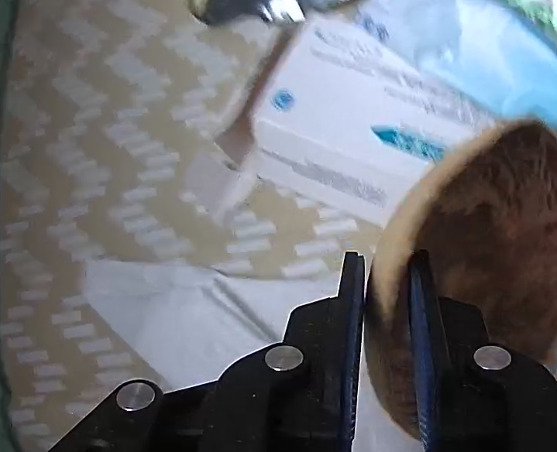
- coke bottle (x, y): No coke bottle in this image
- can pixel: Not in frame
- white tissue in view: Yes
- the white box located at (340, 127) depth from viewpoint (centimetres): 17.9
